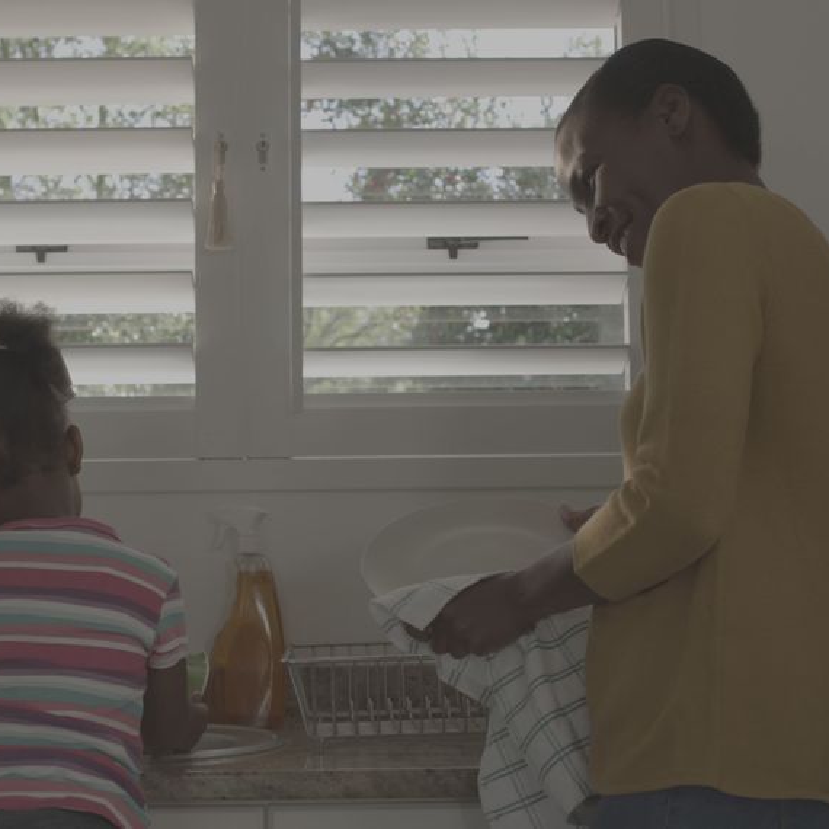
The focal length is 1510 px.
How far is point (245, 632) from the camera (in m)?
1.92
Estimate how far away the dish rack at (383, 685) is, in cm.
184.3
